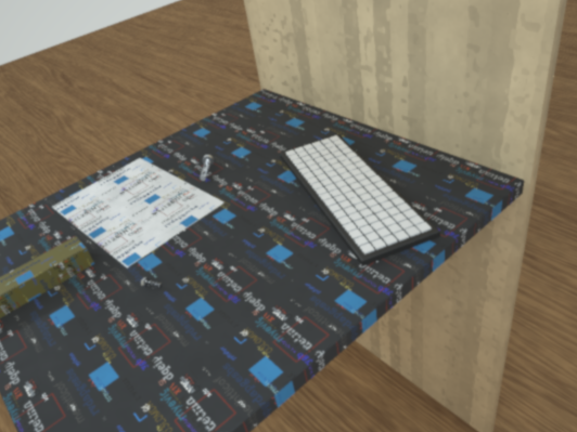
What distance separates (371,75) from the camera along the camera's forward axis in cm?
100.0

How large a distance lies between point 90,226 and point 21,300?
0.629ft

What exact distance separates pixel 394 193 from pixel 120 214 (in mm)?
501

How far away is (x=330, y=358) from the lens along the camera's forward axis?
0.66 m

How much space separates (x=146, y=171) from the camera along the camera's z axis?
3.503ft

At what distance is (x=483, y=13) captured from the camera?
0.76 m

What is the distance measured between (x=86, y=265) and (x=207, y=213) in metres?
0.22

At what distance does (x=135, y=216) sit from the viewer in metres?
0.94

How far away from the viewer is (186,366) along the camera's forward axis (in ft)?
2.16

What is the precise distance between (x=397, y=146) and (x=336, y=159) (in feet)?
0.42

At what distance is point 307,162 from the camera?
38.09 inches

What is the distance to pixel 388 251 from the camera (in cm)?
75.3

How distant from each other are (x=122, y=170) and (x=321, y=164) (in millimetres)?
437

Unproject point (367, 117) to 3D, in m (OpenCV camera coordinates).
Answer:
(0.165, -0.206, 1.071)

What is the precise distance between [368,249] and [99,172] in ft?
2.10

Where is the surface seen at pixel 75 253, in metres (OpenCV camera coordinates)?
(-0.343, 0.061, 0.822)

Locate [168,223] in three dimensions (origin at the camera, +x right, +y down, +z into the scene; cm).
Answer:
(-21.3, 1.4, 91.0)

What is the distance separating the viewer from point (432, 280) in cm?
118.5
